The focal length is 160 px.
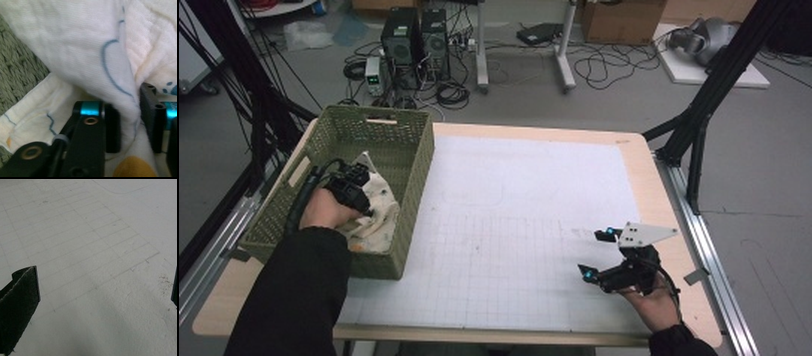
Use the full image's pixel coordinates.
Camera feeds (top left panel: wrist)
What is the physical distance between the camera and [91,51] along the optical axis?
7.7 cm

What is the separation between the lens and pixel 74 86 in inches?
3.65

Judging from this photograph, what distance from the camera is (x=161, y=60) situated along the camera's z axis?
0.273 feet

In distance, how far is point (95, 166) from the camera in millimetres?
49

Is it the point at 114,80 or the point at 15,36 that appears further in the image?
the point at 15,36

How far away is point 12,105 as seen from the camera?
0.119 meters

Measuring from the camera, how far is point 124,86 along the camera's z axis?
7.9 cm

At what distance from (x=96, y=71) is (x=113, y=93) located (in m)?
0.014

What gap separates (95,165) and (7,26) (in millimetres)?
108

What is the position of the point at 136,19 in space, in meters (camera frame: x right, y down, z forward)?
(0.025, -0.037, 0.082)

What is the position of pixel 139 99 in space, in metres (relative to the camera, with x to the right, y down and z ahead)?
(0.029, 0.007, 0.088)

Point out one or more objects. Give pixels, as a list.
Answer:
- printed cloth (78,40)

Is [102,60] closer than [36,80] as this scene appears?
Yes

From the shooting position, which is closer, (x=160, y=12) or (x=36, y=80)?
(x=160, y=12)

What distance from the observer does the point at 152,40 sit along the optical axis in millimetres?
83

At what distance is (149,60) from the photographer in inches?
3.33
